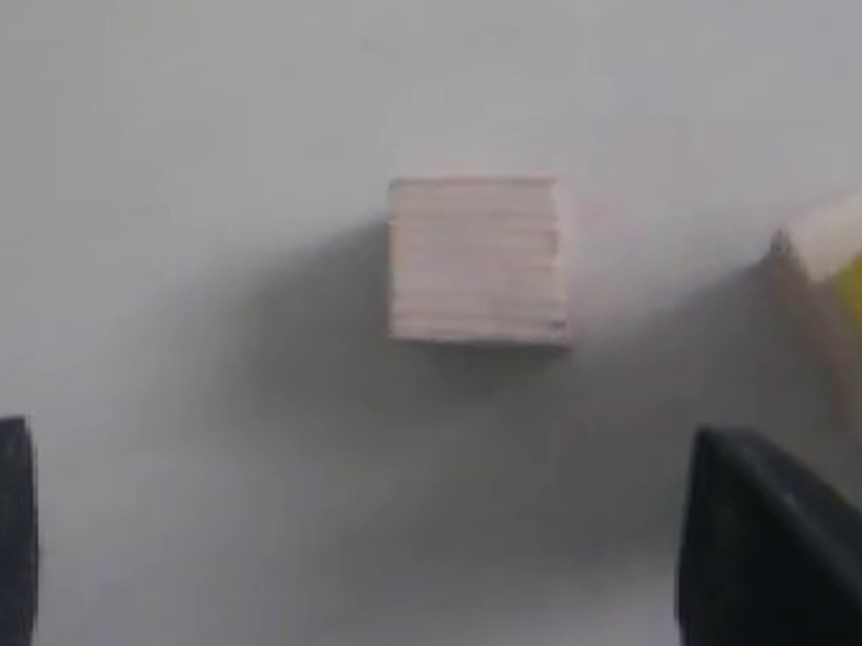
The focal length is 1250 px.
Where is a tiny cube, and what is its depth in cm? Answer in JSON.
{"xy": [479, 278], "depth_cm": 35.8}
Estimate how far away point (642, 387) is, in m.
0.388
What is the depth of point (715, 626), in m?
0.110
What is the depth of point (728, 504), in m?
0.106
